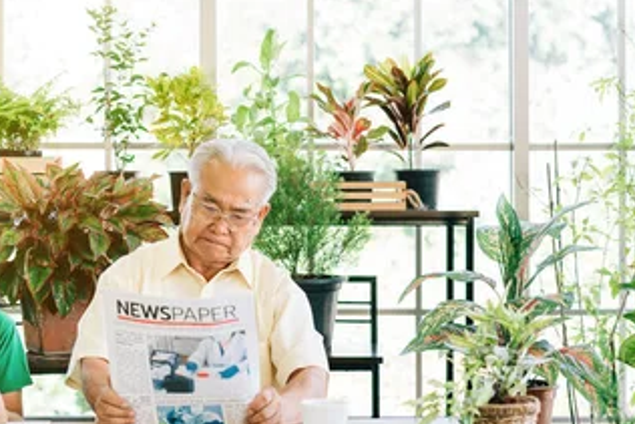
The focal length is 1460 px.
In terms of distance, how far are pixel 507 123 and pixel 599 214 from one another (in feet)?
1.46

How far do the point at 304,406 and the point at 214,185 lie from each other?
0.67 m

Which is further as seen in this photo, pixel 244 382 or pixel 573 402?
pixel 573 402

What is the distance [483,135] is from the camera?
518cm

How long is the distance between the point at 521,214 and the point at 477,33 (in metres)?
0.65

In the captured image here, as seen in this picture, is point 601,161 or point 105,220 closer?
point 105,220

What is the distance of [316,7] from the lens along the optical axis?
16.7 feet

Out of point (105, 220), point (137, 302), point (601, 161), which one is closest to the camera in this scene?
point (137, 302)

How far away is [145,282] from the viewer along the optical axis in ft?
12.0

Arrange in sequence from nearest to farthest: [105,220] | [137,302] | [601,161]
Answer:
[137,302], [105,220], [601,161]

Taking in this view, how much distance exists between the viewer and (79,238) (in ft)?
14.4

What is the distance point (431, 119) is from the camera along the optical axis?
17.1ft

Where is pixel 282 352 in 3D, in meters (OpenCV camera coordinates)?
(-0.09, 0.34, 3.57)

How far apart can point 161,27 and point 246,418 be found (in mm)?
2177

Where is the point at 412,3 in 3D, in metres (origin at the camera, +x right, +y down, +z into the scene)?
(0.33, -0.73, 5.12)

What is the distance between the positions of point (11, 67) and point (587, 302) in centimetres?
212

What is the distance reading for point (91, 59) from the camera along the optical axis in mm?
5013

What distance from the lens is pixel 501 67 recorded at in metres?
5.18

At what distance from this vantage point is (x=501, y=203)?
162 inches

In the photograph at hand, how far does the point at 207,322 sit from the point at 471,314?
57 centimetres

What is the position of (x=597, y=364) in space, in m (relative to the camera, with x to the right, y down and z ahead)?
(0.68, 0.37, 3.62)

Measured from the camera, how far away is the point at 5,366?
3.59 metres

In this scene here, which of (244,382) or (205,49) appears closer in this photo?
(244,382)
